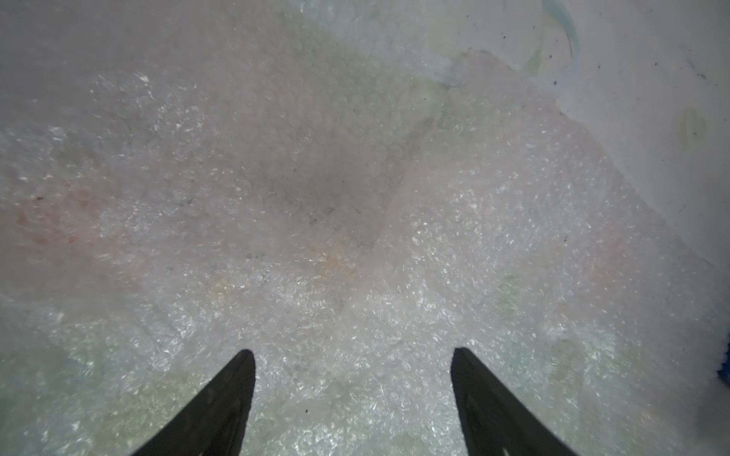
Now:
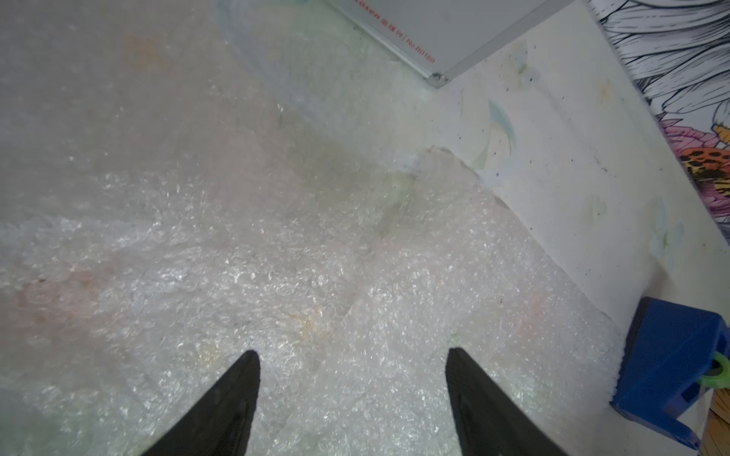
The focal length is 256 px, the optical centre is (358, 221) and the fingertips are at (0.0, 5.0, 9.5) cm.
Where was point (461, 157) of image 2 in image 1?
[507, 62]
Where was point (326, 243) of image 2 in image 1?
[345, 162]
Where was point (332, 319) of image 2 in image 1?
[357, 251]
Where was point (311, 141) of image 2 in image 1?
[320, 42]
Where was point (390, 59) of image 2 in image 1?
out of view
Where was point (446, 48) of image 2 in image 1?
out of view
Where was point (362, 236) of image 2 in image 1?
[388, 155]
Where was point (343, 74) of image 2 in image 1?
out of view
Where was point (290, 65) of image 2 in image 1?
out of view
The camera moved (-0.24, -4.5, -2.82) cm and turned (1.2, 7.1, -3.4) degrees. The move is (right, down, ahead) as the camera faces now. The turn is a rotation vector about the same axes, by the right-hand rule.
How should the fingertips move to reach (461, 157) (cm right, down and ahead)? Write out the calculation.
Match in image 1: (507, 62)
Lens distortion: small
Without the rotation = (507, 62) rotated by (-1.2, -7.1, 3.4) degrees = (474, 86)
Shift in y = 86 - 157 = -71 px
Pixels from centre = 86 - 221 = -135 px
Depth = (focal length * move down - pixels from centre * move ahead) / shift = (256 * (-4.5) - (-135) * (-2.82)) / (-71) = (-1152 - 380.7) / (-71) = -1532.7 / (-71) = 21.6 cm
Right of the camera: about 8.7 cm
Down from the camera: about -5.1 cm
From the fingertips = (right, down, depth) - fingertips = (8.7, -5.1, 21.6) - (0.0, 5.0, 9.5) = (8.7, -10.1, 12.1) cm
Between the fingers? no
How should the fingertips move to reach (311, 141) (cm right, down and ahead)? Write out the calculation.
Match in image 1: (320, 42)
Lens distortion: small
Without the rotation = (320, 42) rotated by (-1.2, -7.1, 3.4) degrees = (298, 43)
Shift in y = 43 - 141 = -98 px
Pixels from centre = 43 - 221 = -178 px
Depth = (focal length * move down - pixels from centre * move ahead) / shift = (256 * (-4.5) - (-178) * (-2.82)) / (-98) = (-1152 - 501.96) / (-98) = -1653.96 / (-98) = 16.9 cm
Right of the camera: about -3.1 cm
Down from the camera: about -4.9 cm
From the fingertips = (right, down, depth) - fingertips = (-3.1, -4.9, 16.9) - (0.0, 5.0, 9.5) = (-3.1, -9.9, 7.4) cm
Between the fingers? no
